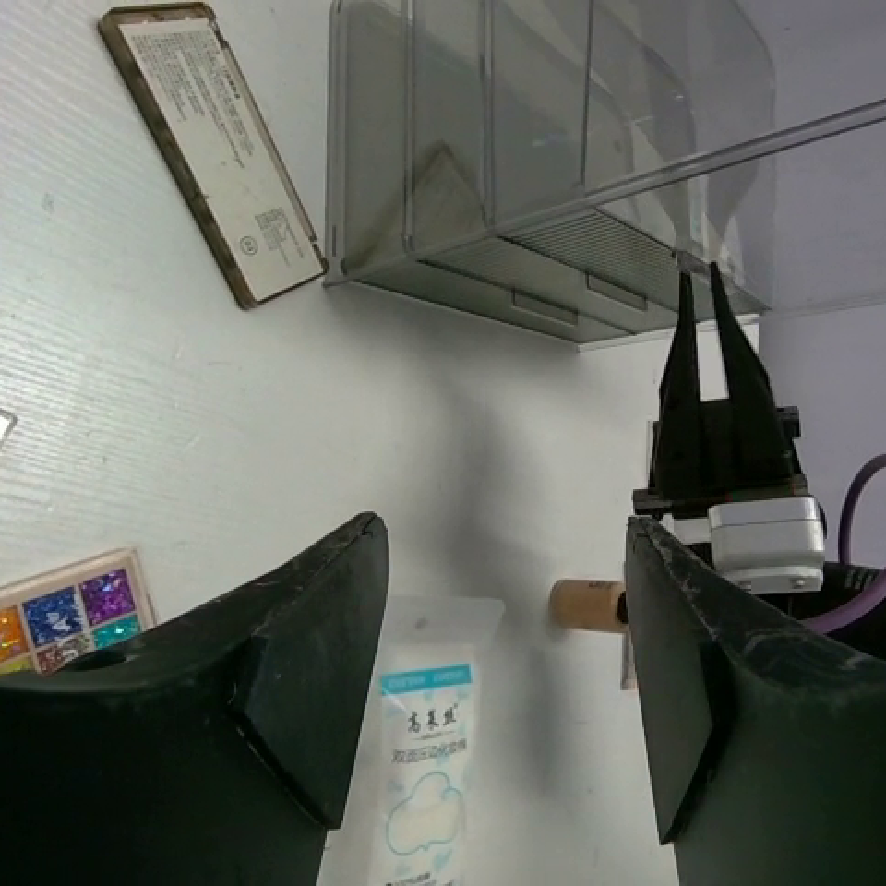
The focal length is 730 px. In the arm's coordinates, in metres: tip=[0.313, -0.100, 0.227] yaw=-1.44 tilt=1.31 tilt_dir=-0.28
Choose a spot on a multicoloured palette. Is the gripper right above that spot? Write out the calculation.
Multicoloured palette: pixel (37, 622)
Going straight down, the gripper lands at: (46, 557)
Gap right in the image ≈ -0.001 m
Gap up in the image ≈ -0.023 m
Image right, in the arm's axes = (cos(yaw), sin(yaw)) = (cos(-1.44), sin(-1.44)) = (0.130, -0.991)
Image up, in the arm's axes = (-sin(yaw), cos(yaw)) = (0.991, 0.130)
Move = gap right × image right + gap up × image up = -0.001 × (0.130, -0.991) + (-0.023) × (0.991, 0.130) = (-0.023, -0.002) m
Goal = tip + move = (0.313, -0.100) + (-0.023, -0.002) = (0.290, -0.102) m
Distance to move = √((-0.023)² + (-0.002)²) = 0.023 m
Lined up (within 0.02 m)? 0.023 ≥ 0.02, so no
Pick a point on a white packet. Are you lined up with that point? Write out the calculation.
White packet: pixel (403, 838)
Going straight down, the gripper lands at: (46, 557)
Gap right in the image ≈ 0.160 m
Gap up in the image ≈ -0.130 m
Image right, in the arm's axes = (cos(yaw), sin(yaw)) = (cos(-1.44), sin(-1.44)) = (0.130, -0.991)
Image up, in the arm's axes = (-sin(yaw), cos(yaw)) = (0.991, 0.130)
Move = gap right × image right + gap up × image up = 0.160 × (0.130, -0.991) + (-0.130) × (0.991, 0.130) = (-0.108, -0.175) m
Goal = tip + move = (0.313, -0.100) + (-0.108, -0.175) = (0.205, -0.275) m
Distance to move = √((-0.108)² + (-0.175)²) = 0.206 m
Lined up (within 0.02 m)? 0.206 ≥ 0.02, so no
